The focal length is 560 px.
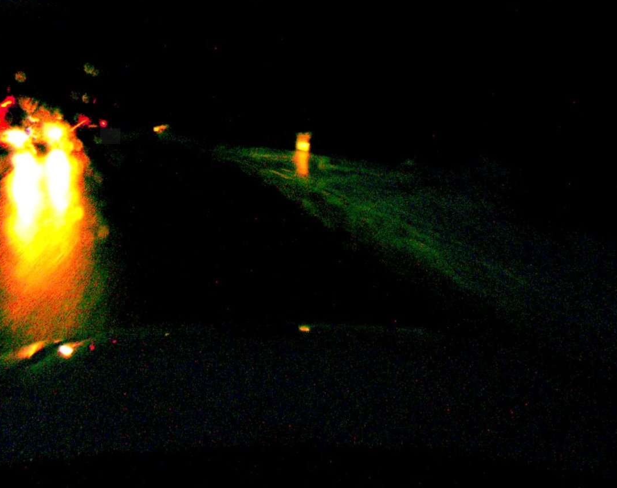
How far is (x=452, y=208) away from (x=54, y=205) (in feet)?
24.0

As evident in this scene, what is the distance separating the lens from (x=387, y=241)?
6.75 m

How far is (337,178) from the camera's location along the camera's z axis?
13322mm

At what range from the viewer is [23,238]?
7.20 m

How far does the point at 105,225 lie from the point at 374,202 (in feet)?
14.5

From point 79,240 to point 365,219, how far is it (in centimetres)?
384

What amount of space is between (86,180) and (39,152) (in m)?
13.8

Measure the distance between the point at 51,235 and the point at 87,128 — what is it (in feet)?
71.9

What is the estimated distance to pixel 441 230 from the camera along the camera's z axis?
8.31 metres

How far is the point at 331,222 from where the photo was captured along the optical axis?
7285 mm

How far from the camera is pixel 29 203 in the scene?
10.1 metres

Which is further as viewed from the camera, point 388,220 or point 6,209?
point 6,209

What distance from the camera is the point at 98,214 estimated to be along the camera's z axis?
8.73 meters

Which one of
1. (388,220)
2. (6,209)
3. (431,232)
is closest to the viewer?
(431,232)

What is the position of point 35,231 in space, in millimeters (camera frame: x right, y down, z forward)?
(-3785, -122, 7592)

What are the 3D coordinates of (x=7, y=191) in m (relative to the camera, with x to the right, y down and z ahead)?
(-6.67, -1.04, 11.89)

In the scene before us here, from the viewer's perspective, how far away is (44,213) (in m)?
8.90

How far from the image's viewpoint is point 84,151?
27.2 meters

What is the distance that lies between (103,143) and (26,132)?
13.3 ft

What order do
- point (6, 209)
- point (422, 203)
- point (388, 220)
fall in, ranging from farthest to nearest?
point (422, 203) → point (6, 209) → point (388, 220)

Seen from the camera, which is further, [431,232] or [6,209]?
[6,209]

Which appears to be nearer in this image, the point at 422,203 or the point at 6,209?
the point at 6,209

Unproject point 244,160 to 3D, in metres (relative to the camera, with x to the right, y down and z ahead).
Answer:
(-1.81, -2.31, 16.00)
